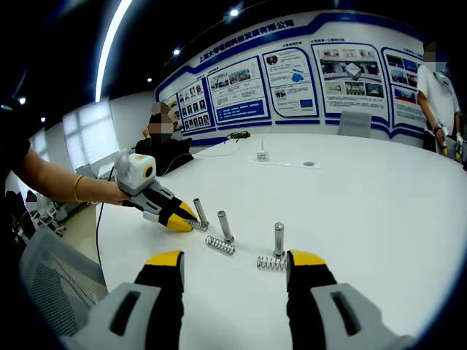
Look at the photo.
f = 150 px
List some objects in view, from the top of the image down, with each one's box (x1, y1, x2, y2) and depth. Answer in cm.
information poster: [263, 48, 317, 117], 166.6 cm
information poster: [208, 57, 268, 124], 233.6 cm
information poster: [178, 79, 212, 132], 319.7 cm
information poster: [162, 94, 182, 125], 353.1 cm
gray mesh chair: [338, 111, 371, 138], 120.9 cm
white power adapter: [257, 149, 269, 162], 54.1 cm
metal pin: [193, 198, 209, 227], 27.9 cm
metal pin: [217, 211, 234, 244], 23.3 cm
metal pin: [273, 222, 285, 258], 18.7 cm

